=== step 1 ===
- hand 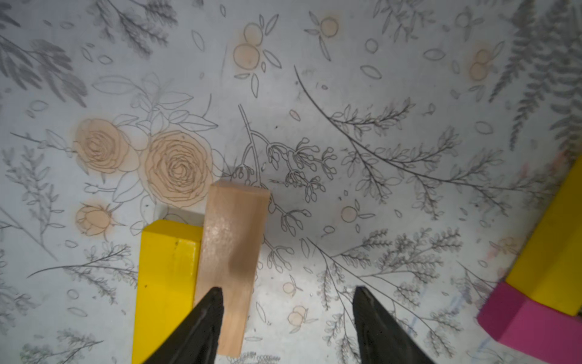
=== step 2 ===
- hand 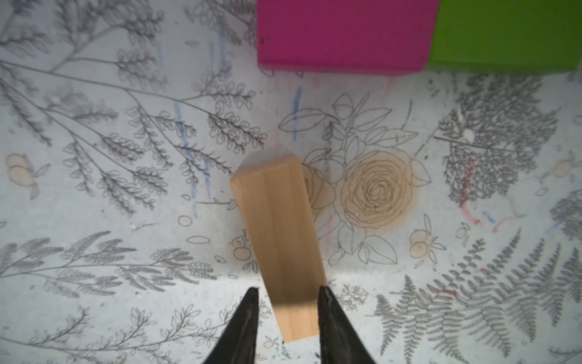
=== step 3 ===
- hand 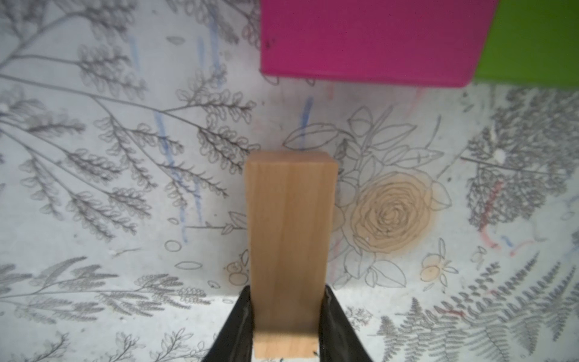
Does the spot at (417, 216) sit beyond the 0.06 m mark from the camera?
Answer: Yes
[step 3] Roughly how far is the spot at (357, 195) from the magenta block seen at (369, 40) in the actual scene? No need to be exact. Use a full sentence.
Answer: The Euclidean distance from the spot at (357, 195) to the magenta block seen at (369, 40) measures 0.05 m.
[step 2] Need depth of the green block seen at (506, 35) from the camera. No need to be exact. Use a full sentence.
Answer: The camera sees the green block seen at (506, 35) at a depth of 0.07 m.
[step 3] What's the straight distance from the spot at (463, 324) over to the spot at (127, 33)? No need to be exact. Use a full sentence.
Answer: The spot at (127, 33) lies at a distance from the spot at (463, 324) of about 0.21 m.
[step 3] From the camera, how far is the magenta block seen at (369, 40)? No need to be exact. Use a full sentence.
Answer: The camera is separated from the magenta block seen at (369, 40) by 0.05 m.
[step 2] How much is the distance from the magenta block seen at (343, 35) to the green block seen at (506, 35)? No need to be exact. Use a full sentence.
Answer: The distance separating the magenta block seen at (343, 35) and the green block seen at (506, 35) is roughly 0.06 m.
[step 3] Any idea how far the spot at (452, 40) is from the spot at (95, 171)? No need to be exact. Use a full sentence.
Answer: A straight line from the spot at (452, 40) to the spot at (95, 171) would be 0.12 m long.
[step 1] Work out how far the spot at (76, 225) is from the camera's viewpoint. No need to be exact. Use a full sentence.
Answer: Along the camera's viewing axis, the spot at (76, 225) is 0.11 m out.
